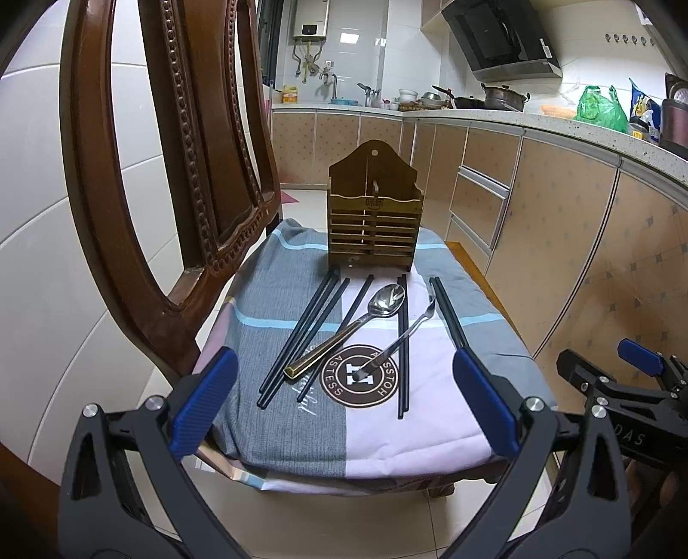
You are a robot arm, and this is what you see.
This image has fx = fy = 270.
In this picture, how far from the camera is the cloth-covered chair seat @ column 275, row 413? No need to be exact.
21 cm
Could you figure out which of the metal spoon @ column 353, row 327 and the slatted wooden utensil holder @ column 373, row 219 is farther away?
The slatted wooden utensil holder
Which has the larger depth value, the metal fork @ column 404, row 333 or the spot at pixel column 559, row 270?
The spot at pixel column 559, row 270
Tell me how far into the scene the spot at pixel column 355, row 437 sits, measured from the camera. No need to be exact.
20 cm
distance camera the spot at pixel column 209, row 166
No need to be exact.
25 cm
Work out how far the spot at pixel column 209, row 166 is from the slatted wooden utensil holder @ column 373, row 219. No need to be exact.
24 cm
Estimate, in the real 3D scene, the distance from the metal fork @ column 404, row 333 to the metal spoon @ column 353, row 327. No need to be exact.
6 cm
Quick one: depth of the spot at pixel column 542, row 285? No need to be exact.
60 cm
